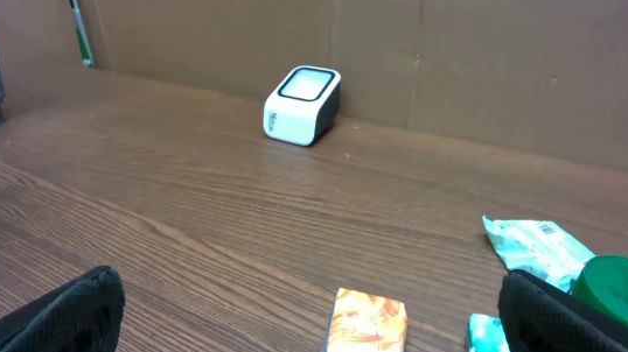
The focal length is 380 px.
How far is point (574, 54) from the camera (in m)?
0.492
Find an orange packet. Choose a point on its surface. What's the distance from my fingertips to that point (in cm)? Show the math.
Where the fingertips would meet: pixel (319, 287), depth ≈ 9.5 cm
Orange packet: pixel (368, 318), depth ≈ 26.8 cm
Ahead = object depth − fingertip depth = 26.8 − 9.5 = 17.3 cm
Right of the fingertips ≈ 3.4 cm
Down from the fingertips ≈ 8.6 cm
Straight-line distance = √(ahead² + right² + down²) = √(17.3² + 3.4² + 8.6²) = 19.6 cm
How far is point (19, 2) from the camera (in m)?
0.884
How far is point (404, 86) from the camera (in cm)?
61.3
